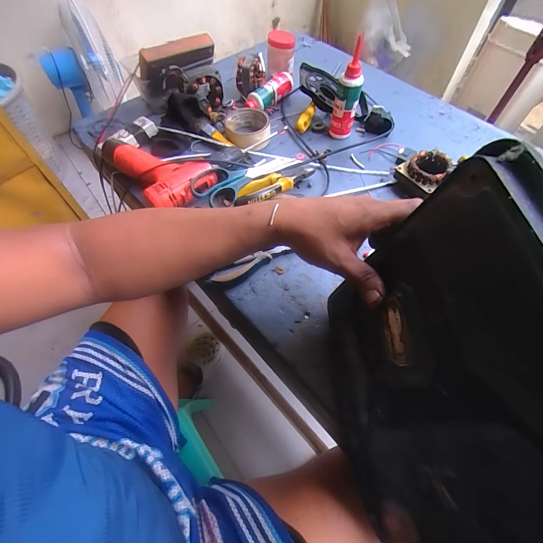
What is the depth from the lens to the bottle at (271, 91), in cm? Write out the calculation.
Edge pixels: (246, 106), (291, 74)
Real size across the line of sight ≈ 11.4 cm
Apparent size = sqrt((291 - 246)^2 + (106 - 74)^2) = 55 px
Focal length ≈ 300 px
Distance = focal length * real size / apparent size = 300 * 11.4 / 55 = 62.2 cm
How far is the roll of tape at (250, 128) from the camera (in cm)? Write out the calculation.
Edge pixels: (224, 128), (270, 128)
Real size across the line of sight ≈ 8.8 cm
Apparent size = 270 - 224 = 46 px
Distance = focal length * real size / apparent size = 300 * 8.8 / 46 = 57.4 cm
